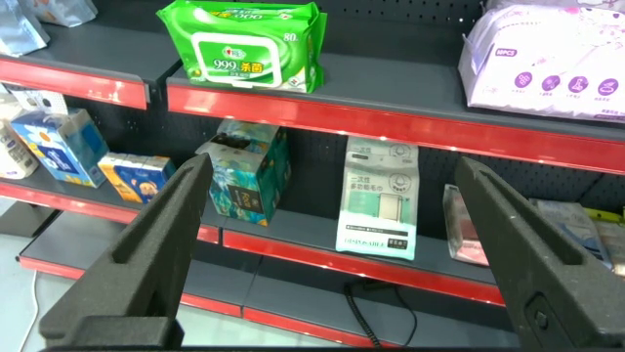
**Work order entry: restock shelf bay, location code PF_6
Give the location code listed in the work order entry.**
The location code is PF_6.

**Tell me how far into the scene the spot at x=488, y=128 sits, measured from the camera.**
407 millimetres.

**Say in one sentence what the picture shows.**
A gripper with two dark fingers faces store-style shelves stocked with various packaged goods.

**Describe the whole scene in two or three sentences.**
Dark shelves with red front edges hold an assortment of colourful packs and boxes against a perforated back panel. The lowest shelf is mostly bare apart from a black cable, and a pale floor shows at the lower left. Two dark gripper fingers reach in from the bottom of the view.

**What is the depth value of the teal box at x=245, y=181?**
640 millimetres.

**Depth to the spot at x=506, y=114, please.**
411 millimetres.

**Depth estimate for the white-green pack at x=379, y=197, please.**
713 millimetres.

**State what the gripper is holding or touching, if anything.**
Nothing; it's empty.

